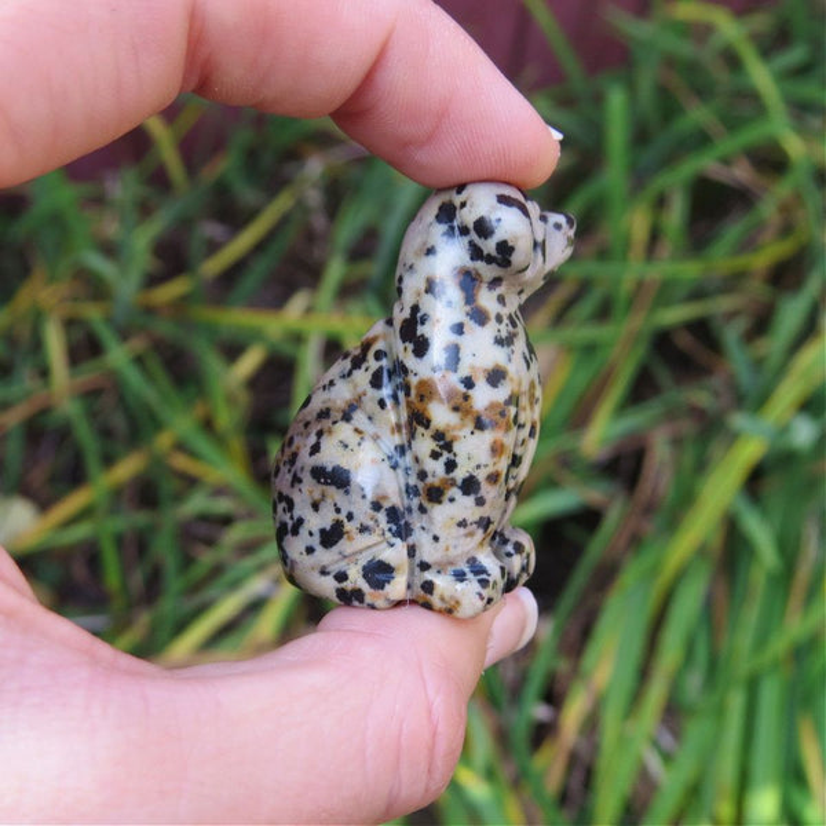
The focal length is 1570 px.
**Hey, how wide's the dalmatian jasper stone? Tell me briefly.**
Side to side, the width of the dalmatian jasper stone is about 2.6 cm.

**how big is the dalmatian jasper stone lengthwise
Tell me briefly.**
The maximum extent of the dalmatian jasper stone is roughly 5.1 cm.

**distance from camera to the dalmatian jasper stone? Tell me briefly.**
From where the picture was taken, the dalmatian jasper stone is about 17.9 cm away.

